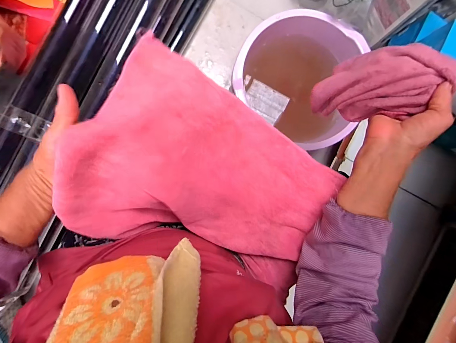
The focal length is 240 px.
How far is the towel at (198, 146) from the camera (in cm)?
33.7
